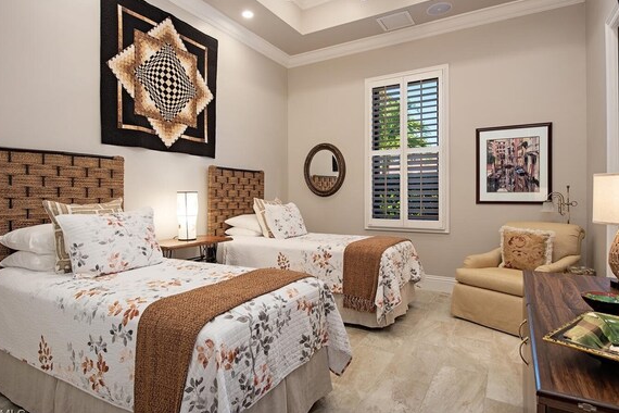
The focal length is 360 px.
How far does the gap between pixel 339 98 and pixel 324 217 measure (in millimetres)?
1665

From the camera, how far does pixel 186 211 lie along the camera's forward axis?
3277mm

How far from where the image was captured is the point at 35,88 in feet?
7.97

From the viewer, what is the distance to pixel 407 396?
2.14 m

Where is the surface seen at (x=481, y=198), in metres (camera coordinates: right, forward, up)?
(1.92, 4.07, 0.10)

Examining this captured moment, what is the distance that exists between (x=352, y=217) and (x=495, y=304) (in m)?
2.10

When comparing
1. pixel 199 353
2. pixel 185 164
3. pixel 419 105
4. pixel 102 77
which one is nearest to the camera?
pixel 199 353

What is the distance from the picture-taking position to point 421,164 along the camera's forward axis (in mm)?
4383

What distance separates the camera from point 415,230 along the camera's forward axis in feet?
14.6

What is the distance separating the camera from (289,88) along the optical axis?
5295mm

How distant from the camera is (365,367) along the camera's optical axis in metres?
2.48

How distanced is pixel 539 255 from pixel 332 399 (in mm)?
2401

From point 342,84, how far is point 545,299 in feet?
13.0

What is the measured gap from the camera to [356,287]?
121 inches

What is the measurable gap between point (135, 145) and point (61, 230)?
1213 millimetres

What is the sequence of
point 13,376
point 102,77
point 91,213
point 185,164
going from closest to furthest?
point 13,376 < point 91,213 < point 102,77 < point 185,164

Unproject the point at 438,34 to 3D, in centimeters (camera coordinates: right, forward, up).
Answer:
(152, 423, 204)

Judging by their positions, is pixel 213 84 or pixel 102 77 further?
pixel 213 84

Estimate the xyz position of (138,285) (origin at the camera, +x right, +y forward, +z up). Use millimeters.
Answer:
(-881, 1826, -404)

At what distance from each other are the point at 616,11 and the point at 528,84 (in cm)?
137

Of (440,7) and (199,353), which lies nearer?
(199,353)

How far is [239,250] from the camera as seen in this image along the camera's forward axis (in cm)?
366

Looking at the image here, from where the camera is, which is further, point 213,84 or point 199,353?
point 213,84
